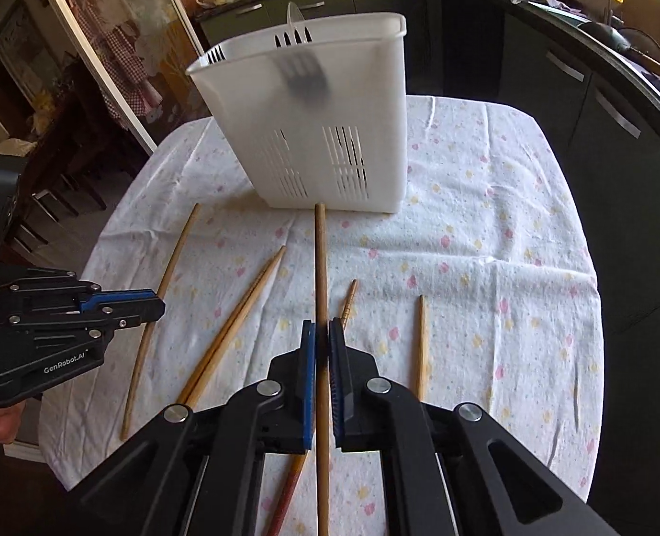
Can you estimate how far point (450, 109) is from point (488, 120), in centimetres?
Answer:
5.2 centimetres
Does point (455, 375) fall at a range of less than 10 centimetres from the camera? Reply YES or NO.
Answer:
NO
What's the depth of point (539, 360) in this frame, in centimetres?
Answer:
16.7 centimetres
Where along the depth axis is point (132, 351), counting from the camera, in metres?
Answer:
0.233 metres
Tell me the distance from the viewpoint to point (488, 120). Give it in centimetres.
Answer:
29.3 centimetres
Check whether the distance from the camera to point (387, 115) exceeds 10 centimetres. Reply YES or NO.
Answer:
YES
